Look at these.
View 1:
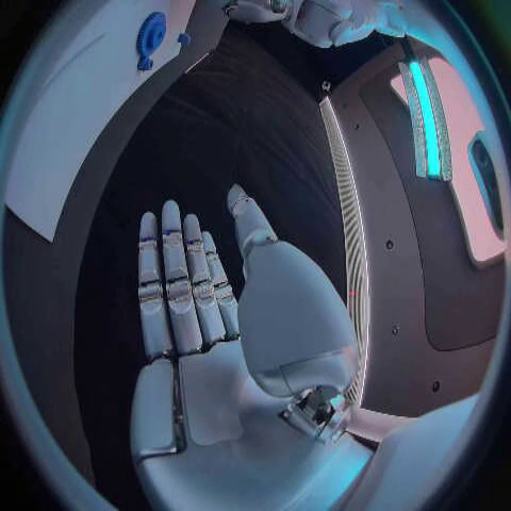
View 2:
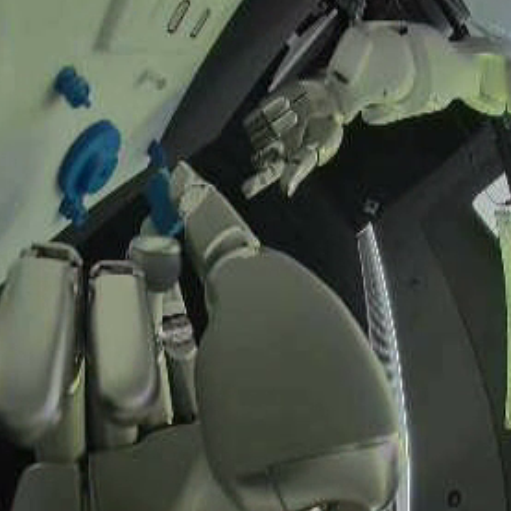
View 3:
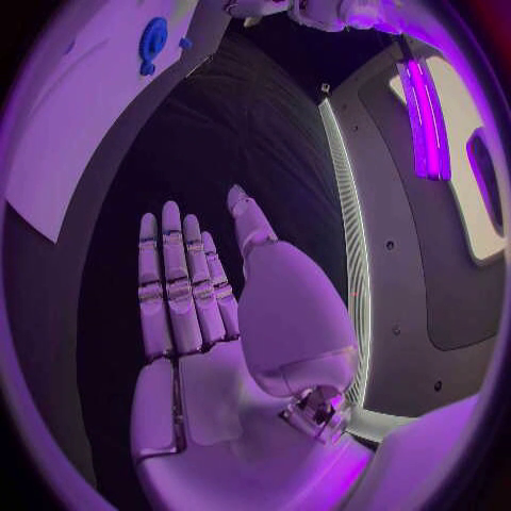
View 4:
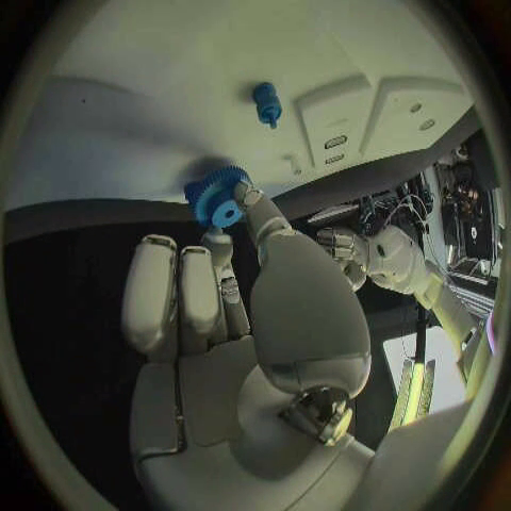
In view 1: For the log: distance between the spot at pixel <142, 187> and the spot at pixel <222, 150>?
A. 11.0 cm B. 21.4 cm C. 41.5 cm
C. 41.5 cm
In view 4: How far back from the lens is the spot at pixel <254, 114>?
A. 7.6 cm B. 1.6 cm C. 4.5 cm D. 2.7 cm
A. 7.6 cm
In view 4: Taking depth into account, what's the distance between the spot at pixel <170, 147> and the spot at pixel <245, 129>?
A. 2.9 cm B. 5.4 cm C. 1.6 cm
B. 5.4 cm
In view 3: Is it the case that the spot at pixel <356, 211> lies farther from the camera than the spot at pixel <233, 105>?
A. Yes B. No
A. Yes
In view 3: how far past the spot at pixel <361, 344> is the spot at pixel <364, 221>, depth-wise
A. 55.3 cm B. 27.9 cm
B. 27.9 cm
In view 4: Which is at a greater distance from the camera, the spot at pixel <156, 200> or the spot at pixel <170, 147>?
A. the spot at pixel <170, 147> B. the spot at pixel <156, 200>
B. the spot at pixel <156, 200>
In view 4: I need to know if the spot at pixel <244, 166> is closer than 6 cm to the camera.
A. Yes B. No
B. No
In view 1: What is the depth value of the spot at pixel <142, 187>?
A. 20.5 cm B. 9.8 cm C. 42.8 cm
C. 42.8 cm
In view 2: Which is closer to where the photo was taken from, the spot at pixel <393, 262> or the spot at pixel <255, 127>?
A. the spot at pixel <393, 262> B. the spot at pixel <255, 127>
B. the spot at pixel <255, 127>
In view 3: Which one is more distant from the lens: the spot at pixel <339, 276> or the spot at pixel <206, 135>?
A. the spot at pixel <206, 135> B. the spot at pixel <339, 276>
B. the spot at pixel <339, 276>
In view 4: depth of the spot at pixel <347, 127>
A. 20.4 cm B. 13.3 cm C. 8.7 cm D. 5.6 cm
C. 8.7 cm
